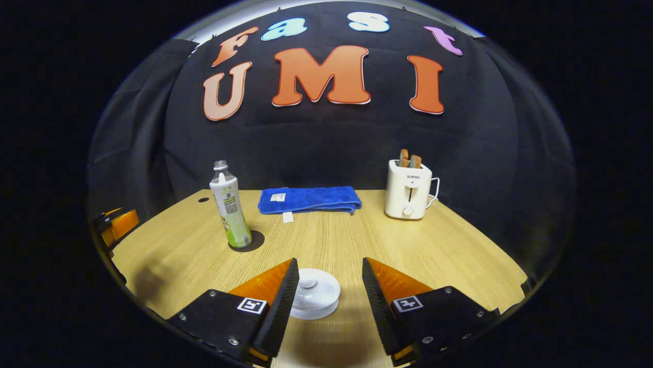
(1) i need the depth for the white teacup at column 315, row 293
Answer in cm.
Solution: Approximately 16.7 cm.
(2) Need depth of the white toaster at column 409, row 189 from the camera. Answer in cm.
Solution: Approximately 45.8 cm.
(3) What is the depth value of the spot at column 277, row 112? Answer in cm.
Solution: Approximately 60.8 cm.
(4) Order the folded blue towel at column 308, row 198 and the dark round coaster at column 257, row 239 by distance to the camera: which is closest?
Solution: The dark round coaster.
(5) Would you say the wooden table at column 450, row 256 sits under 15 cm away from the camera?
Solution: No.
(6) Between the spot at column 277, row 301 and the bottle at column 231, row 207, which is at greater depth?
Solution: The bottle at column 231, row 207.
